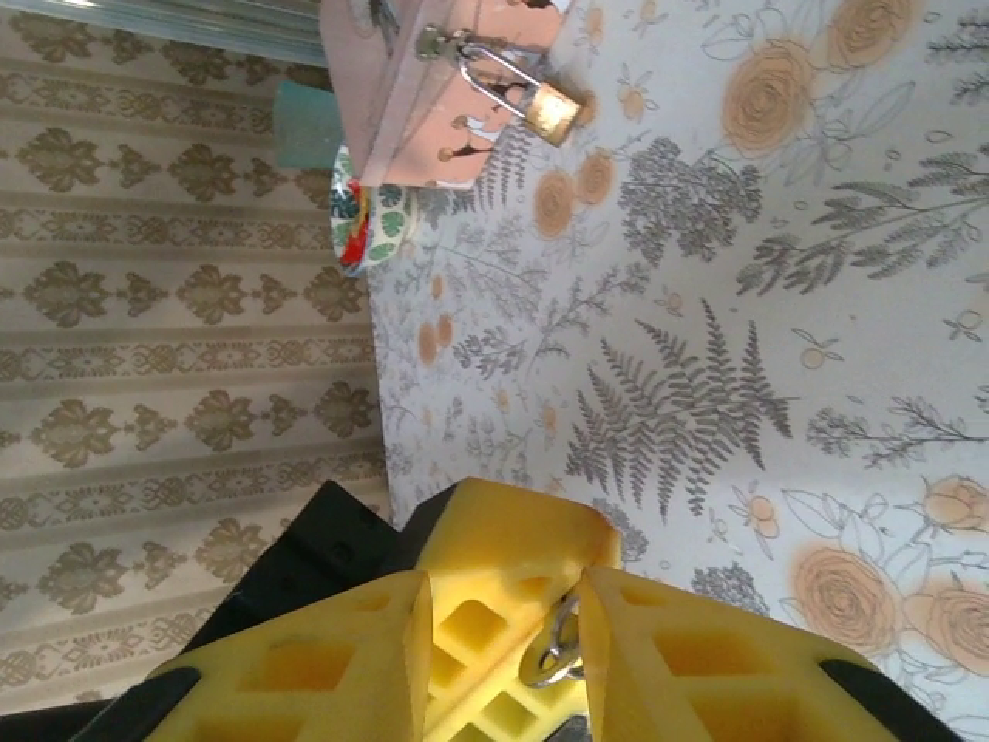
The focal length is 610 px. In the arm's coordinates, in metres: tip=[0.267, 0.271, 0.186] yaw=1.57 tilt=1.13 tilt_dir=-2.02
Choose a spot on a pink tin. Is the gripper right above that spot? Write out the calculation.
Pink tin: at (416, 91)
Where the gripper would land: right of the image
Error right in the image ≈ -0.259 m
Error up in the image ≈ 0.191 m
Image right, in the arm's axes = (cos(yaw), sin(yaw)) = (cos(1.57), sin(1.57)) = (0.001, 1.000)
Image up, in the arm's axes = (-sin(yaw), cos(yaw)) = (-1.000, 0.001)
Move = error right × image right + error up × image up = -0.259 × (0.001, 1.000) + 0.191 × (-1.000, 0.001) = (-0.191, -0.259) m
Target = tip + move = (0.267, 0.271) + (-0.191, -0.259) = (0.076, 0.012) m
Length of the move = √((-0.191)² + (-0.259)²) = 0.322 m
Lined up (within 0.02 m)? 0.322 ≥ 0.02, so no
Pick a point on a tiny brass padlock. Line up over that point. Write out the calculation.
Tiny brass padlock: at (546, 107)
Where the gripper would land: right of the image
Error right in the image ≈ -0.203 m
Error up in the image ≈ 0.171 m
Image right, in the arm's axes = (cos(yaw), sin(yaw)) = (cos(1.57), sin(1.57)) = (0.001, 1.000)
Image up, in the arm's axes = (-sin(yaw), cos(yaw)) = (-1.000, 0.001)
Move = error right × image right + error up × image up = -0.203 × (0.001, 1.000) + 0.171 × (-1.000, 0.001) = (-0.171, -0.203) m
Target = tip + move = (0.267, 0.271) + (-0.171, -0.203) = (0.096, 0.068) m
Length of the move = √((-0.171)² + (-0.203)²) = 0.265 m
Already lined up (within 0.02 m)? 0.265 ≥ 0.02, so no
